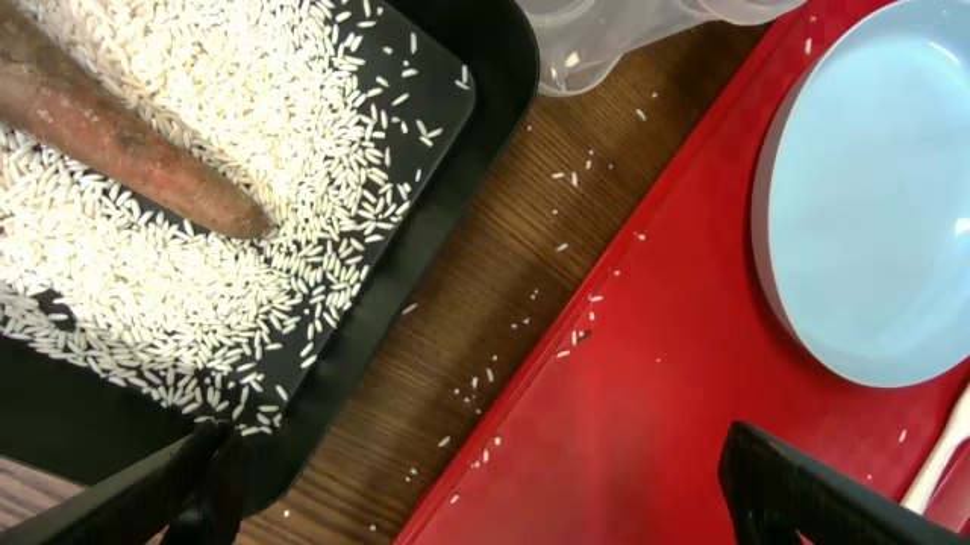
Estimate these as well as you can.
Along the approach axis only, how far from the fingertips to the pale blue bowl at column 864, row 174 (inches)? Roughly 7 in
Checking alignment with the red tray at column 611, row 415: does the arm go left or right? Right
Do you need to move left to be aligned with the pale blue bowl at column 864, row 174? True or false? False
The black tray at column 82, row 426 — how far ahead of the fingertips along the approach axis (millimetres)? Roughly 46 mm
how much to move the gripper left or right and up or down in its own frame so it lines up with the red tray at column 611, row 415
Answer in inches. Right 2 in, down 3 in
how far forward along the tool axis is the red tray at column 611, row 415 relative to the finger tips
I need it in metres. Roughly 0.10 m
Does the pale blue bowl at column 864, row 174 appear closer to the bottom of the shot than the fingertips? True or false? False
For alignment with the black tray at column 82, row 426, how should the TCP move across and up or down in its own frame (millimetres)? Left 127 mm, down 39 mm
